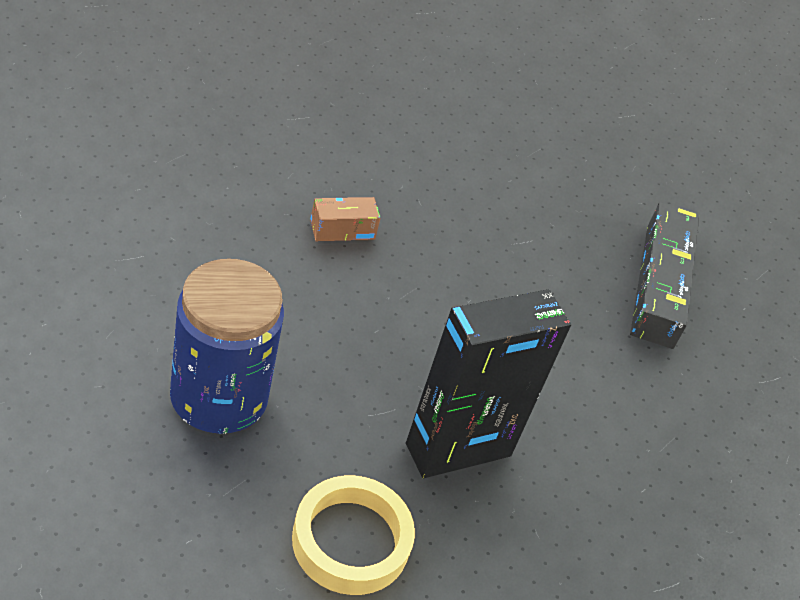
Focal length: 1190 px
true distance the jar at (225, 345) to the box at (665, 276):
51 cm
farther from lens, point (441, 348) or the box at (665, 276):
the box at (665, 276)
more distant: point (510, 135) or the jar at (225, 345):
point (510, 135)
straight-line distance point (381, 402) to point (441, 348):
15 cm
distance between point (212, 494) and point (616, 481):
37 cm
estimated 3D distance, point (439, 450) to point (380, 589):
13 cm
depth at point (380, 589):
98 cm
